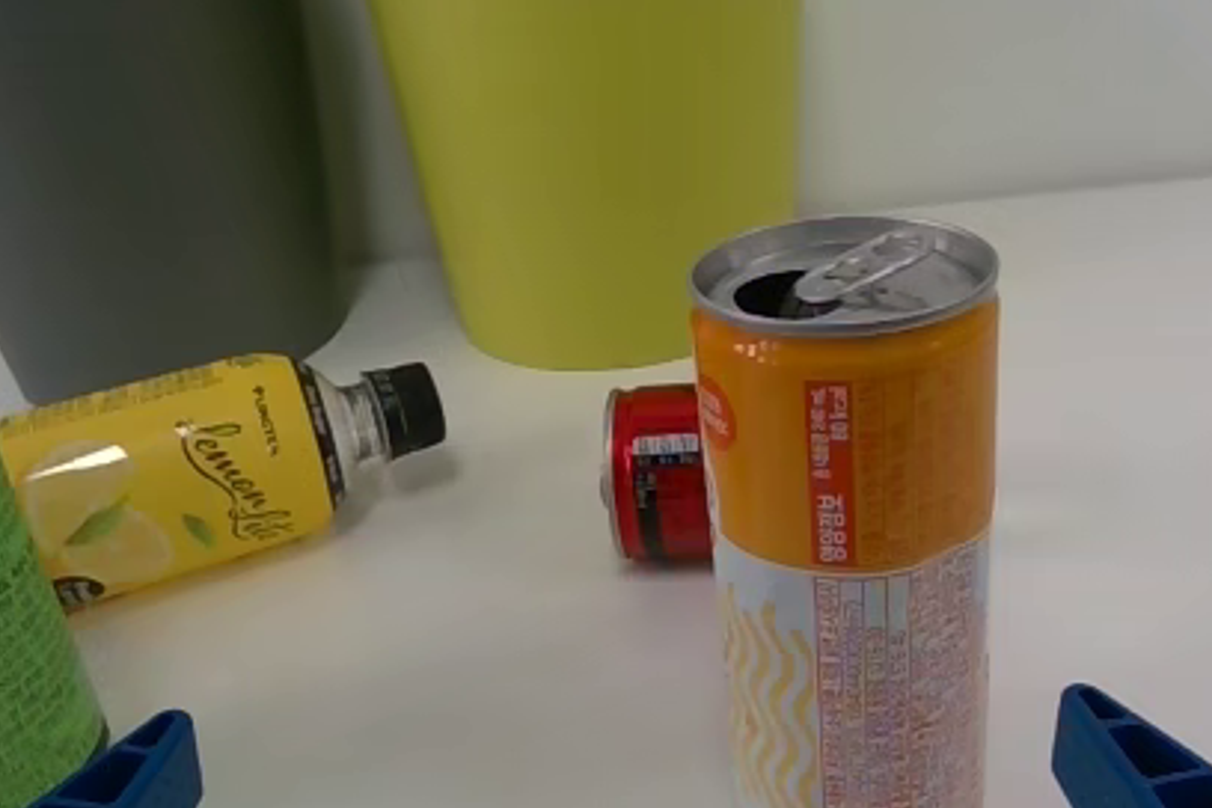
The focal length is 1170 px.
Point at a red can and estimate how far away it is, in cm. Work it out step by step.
Position in the image: (660, 473)
Edges: (643, 387), (661, 564)
Size in the image = sqrt((661 - 643)**2 + (564 - 387)**2) = 178 px
Actual size ~ 5.3 cm
Depth = focal length * actual size / size in the image = 1170 * 5.3 / 178 = 34.8 cm
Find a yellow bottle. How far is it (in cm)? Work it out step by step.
Position in the image: (194, 473)
Edges: (205, 370), (255, 559)
Size in the image = sqrt((255 - 205)**2 + (559 - 370)**2) = 196 px
Actual size ~ 6.4 cm
Depth = focal length * actual size / size in the image = 1170 * 6.4 / 196 = 38.2 cm
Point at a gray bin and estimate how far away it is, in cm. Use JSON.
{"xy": [114, 93], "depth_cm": 44.5}
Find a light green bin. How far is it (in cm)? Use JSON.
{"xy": [580, 40], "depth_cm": 42.3}
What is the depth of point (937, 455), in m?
0.188
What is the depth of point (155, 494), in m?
0.356
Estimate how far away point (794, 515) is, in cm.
19.4
